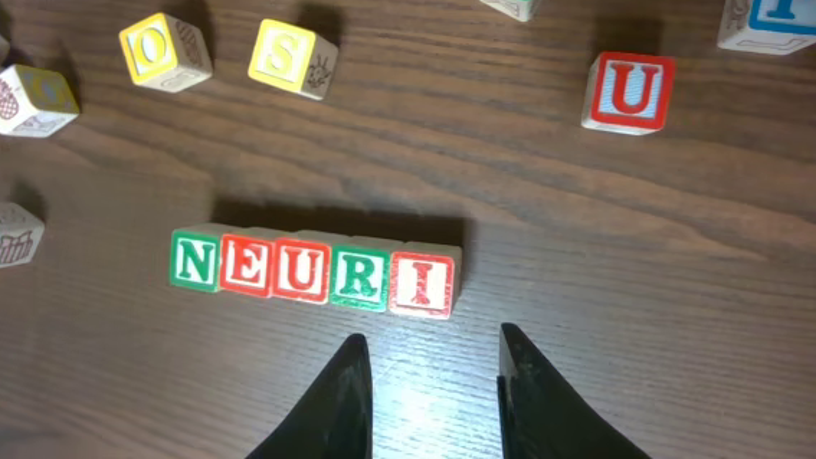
Which side of the red-edged cube at (631, 78) needs a block so the yellow cube at (167, 69) can't slide sideways into it, left or right, from the camera's view?
left
If the yellow cube at (167, 69) tows the block at (785, 0) behind it, which way is the pair heading in the image, left or right?
left
If the camera were level and pointing due south, would the block at (785, 0) be toward the east or west?
west
If the red-edged cube at (631, 78) were dragged vertically to the bottom of the photo, would the bottom-left quarter contain it?
no
